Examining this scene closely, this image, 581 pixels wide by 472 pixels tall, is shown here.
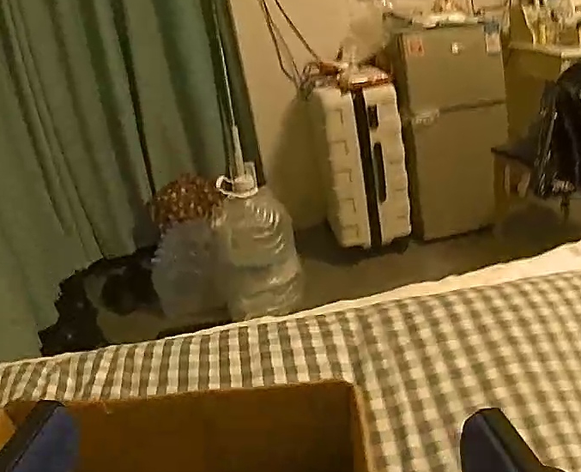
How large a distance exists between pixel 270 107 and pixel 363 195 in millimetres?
585

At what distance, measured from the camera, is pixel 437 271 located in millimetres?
1820

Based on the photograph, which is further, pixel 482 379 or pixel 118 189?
pixel 118 189

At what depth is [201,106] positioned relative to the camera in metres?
2.20

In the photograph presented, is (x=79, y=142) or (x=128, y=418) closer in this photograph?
(x=128, y=418)

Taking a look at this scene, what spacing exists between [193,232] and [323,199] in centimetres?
54.0

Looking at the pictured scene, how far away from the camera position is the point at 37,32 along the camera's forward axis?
1.90 metres

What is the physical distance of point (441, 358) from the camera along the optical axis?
0.41m

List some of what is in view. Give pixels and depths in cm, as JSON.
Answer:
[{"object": "open cardboard box", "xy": [186, 430], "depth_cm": 29.7}]

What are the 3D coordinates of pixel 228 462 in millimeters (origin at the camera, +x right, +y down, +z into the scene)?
(-38, 143, 312)

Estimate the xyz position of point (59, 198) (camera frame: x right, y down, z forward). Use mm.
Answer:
(-975, -166, 2095)

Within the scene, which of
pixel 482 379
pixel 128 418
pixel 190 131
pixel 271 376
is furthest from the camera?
pixel 190 131

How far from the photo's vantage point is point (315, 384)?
0.28 metres

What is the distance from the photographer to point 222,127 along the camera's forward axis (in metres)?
2.23

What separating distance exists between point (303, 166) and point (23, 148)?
1180 mm

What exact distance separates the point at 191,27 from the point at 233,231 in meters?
0.98

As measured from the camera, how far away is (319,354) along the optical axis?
1.446 ft

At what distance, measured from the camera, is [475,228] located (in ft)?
6.61
